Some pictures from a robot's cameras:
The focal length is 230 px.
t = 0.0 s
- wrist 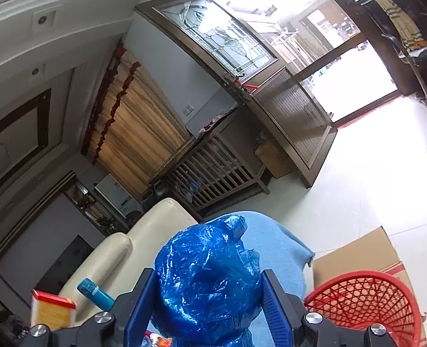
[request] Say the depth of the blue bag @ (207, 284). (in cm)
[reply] 10 cm
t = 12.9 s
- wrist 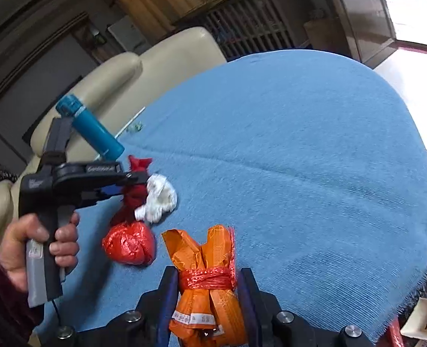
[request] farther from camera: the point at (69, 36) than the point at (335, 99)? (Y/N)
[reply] Y
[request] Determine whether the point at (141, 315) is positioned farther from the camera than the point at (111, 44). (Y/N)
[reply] N
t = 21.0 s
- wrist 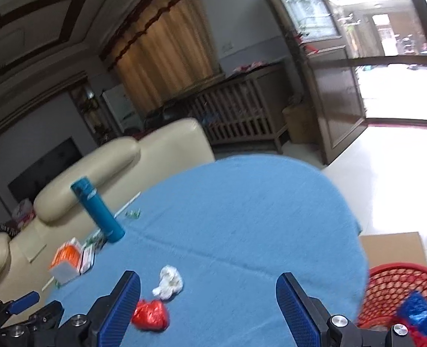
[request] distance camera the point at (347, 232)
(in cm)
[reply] 34 cm
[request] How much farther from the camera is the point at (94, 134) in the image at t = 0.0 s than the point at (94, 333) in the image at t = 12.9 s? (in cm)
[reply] 419 cm
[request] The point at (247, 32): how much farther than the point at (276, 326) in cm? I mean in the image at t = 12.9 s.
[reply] 186 cm
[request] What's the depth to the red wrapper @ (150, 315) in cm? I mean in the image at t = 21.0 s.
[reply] 30 cm
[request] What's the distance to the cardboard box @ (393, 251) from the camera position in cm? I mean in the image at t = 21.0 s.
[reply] 41 cm
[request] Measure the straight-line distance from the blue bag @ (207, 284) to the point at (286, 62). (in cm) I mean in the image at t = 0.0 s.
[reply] 247 cm
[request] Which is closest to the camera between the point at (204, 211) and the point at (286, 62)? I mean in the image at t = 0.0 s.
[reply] the point at (286, 62)
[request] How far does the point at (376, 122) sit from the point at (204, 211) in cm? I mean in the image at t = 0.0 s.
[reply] 229 cm
